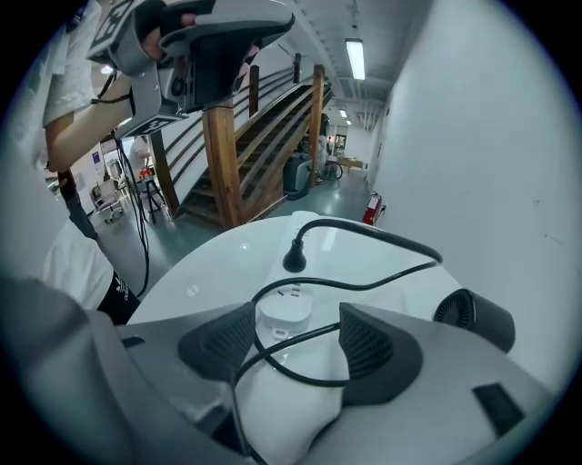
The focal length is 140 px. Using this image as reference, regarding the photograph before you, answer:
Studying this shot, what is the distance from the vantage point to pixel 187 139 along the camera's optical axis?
1.48m

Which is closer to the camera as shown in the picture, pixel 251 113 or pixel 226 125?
pixel 226 125

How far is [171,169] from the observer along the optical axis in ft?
4.81

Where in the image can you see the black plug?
[294, 260]

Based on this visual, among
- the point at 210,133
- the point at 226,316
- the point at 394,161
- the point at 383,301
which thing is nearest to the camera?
the point at 226,316

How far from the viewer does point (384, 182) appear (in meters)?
1.58

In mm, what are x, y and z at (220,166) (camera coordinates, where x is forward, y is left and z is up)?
(861, 505, 487)

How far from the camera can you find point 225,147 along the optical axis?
80.2 cm

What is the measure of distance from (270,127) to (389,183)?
1.40m

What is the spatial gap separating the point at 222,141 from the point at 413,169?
1335 millimetres

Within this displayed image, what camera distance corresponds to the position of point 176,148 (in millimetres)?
1408

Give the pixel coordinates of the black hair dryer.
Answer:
(472, 318)

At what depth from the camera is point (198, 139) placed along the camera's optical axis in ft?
5.27

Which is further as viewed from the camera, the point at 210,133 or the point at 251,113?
the point at 251,113

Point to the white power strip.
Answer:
(285, 312)

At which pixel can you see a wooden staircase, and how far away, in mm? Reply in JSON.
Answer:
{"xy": [227, 145], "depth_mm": 813}

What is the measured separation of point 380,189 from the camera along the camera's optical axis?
170.7cm

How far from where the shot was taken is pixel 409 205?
716mm

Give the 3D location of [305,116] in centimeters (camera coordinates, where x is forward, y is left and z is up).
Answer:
(189.0, -22.7, 198.8)

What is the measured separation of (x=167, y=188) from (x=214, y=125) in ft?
4.83

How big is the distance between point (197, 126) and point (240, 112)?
1.28 meters
